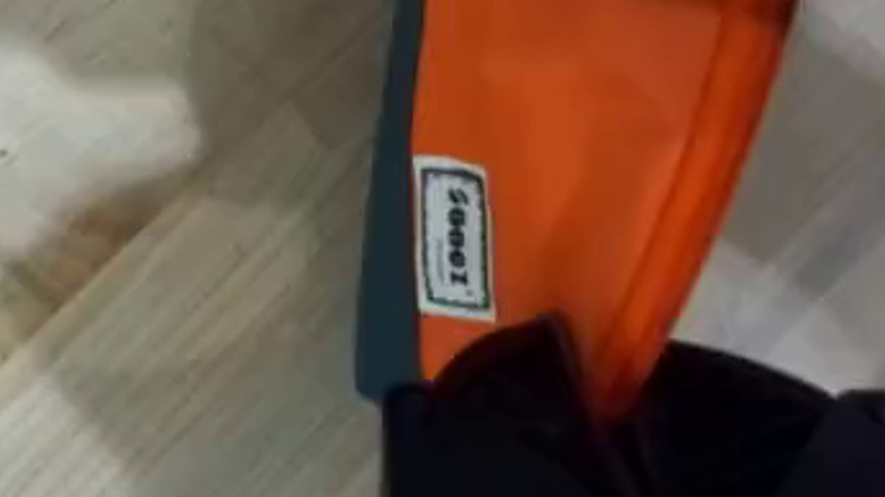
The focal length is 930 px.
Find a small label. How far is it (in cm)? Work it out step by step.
Position in the image: (455, 208)
Edge pixels: (451, 161), (457, 317)
Span in pixels = √((457 - 451)² + (317 - 161)²) = 156 px
True span ≈ 3.5 cm
Depth = focal length × true span / span in pixels = 930 × 3.5 / 156 = 20.9 cm
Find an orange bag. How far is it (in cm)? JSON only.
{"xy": [591, 34], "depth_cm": 17.7}
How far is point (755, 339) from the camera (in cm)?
29.2
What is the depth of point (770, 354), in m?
0.294
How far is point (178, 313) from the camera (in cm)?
24.3
